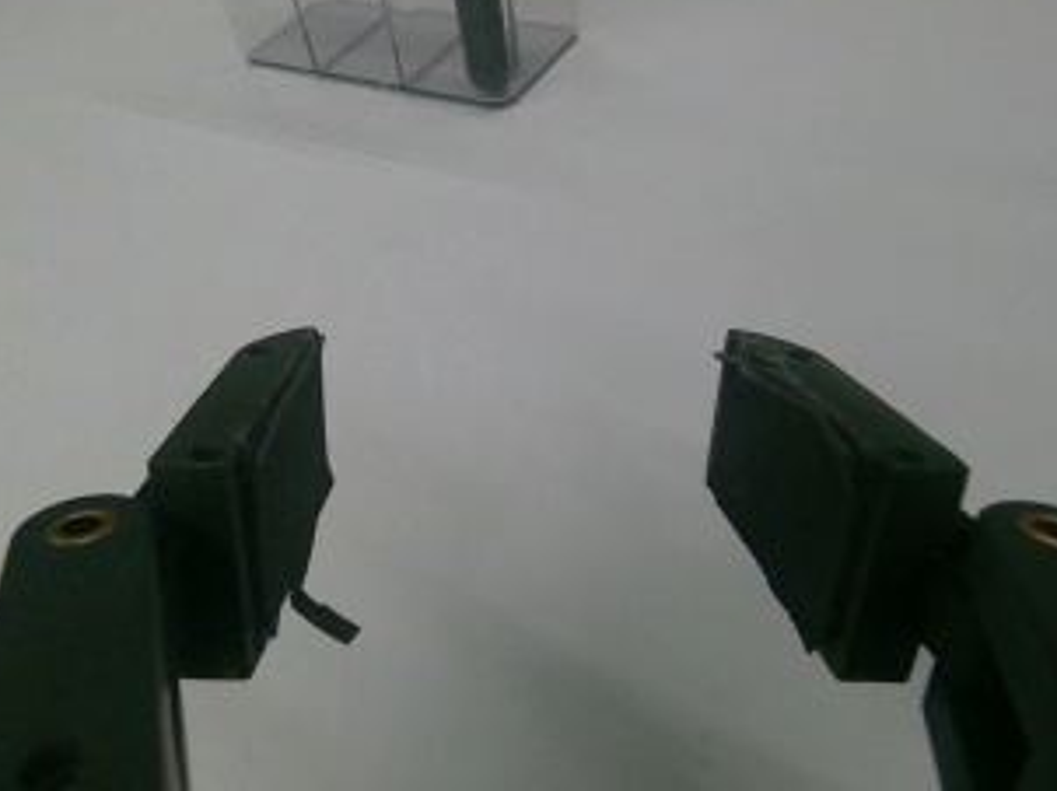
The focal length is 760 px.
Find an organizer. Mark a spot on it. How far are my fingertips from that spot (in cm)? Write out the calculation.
Where the fingertips would meet: pixel (520, 415), depth ≈ 11.2 cm
Organizer: pixel (421, 22), depth ≈ 24.7 cm
Ahead = object depth - fingertip depth = 24.7 - 11.2 = 13.5 cm
Right of the fingertips ≈ -2.1 cm
Down from the fingertips ≈ -12.0 cm
Distance = √(ahead² + right² + down²) = √(13.5² + (-2.1)² + (-12.0)²) = 18.2 cm
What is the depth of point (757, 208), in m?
0.208
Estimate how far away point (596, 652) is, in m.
0.137
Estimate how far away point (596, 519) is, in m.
0.154
